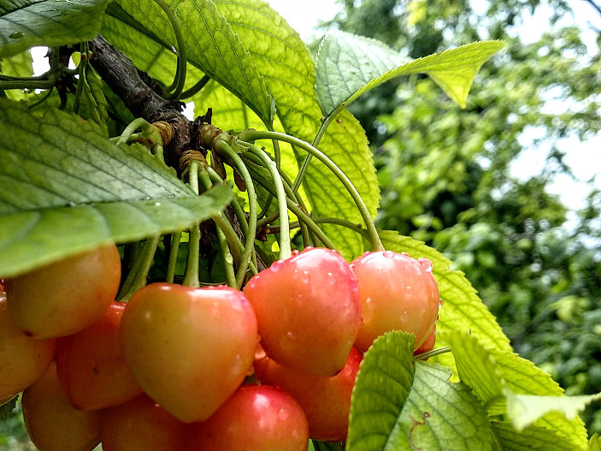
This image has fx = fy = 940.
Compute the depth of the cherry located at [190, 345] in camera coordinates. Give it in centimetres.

Around 15 centimetres.

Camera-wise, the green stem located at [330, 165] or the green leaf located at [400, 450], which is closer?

The green leaf, by the look of it.

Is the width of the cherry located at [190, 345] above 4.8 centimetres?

Nope.

